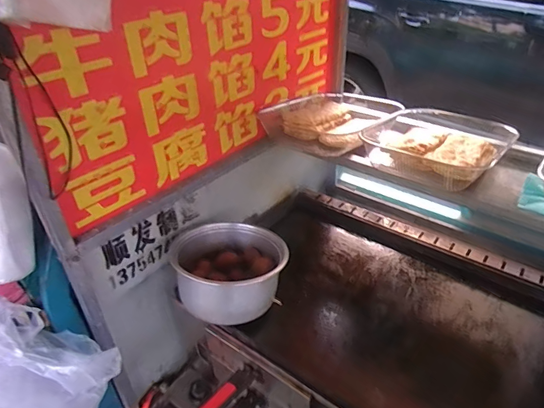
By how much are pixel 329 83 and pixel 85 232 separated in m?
0.804

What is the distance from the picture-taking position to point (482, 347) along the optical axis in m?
0.795

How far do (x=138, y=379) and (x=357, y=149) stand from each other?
0.779m

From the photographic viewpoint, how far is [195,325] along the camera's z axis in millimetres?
1115

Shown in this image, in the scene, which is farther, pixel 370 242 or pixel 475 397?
pixel 370 242

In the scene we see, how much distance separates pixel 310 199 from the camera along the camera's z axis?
4.008 feet

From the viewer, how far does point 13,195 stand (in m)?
0.616

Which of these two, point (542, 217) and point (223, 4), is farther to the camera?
point (223, 4)

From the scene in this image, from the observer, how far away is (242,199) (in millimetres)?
1069

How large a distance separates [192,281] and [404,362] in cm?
44.3

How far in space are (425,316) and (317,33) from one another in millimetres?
767

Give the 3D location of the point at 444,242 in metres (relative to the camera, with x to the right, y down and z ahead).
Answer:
(0.445, 0.099, 1.029)

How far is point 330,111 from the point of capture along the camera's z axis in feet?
3.596

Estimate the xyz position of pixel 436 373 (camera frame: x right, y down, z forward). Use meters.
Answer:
(0.310, 0.320, 0.752)

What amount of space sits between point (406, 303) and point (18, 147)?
796mm

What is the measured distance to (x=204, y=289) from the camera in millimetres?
809

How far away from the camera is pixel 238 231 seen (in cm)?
94.0

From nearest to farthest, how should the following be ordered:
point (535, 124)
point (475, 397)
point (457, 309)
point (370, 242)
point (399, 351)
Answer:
point (475, 397), point (399, 351), point (457, 309), point (370, 242), point (535, 124)

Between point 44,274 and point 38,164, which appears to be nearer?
point 38,164

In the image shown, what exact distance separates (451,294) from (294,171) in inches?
20.78

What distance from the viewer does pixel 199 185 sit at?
0.910m

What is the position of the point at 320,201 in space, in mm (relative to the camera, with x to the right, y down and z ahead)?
(148, -7, 1211)

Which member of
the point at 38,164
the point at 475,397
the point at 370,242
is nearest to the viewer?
the point at 38,164
